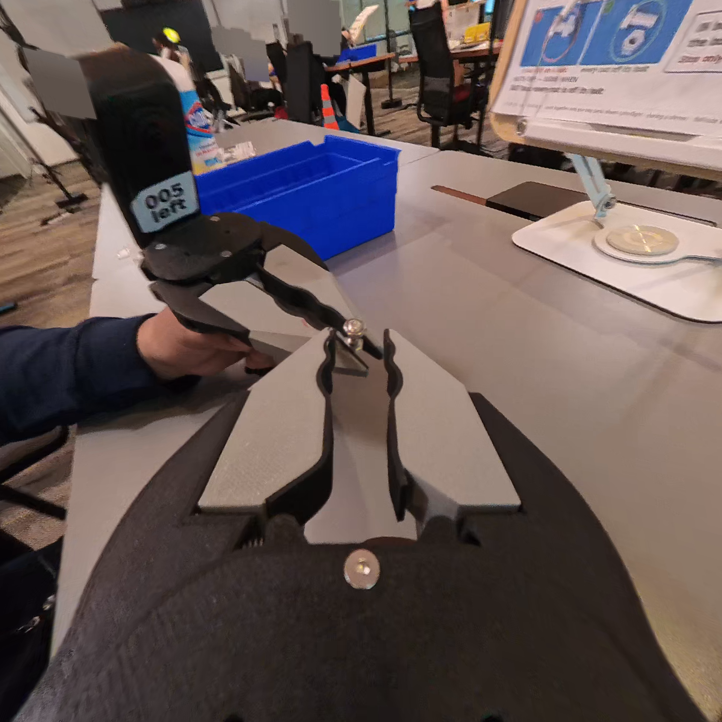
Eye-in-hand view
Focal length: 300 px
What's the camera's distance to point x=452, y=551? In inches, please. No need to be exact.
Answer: I'd estimate 2 inches.
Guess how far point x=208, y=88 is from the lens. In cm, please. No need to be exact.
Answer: 399 centimeters or so.
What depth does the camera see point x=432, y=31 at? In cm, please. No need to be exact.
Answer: 207 centimeters from the camera.
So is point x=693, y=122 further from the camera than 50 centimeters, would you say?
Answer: No
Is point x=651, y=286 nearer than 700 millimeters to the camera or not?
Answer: Yes
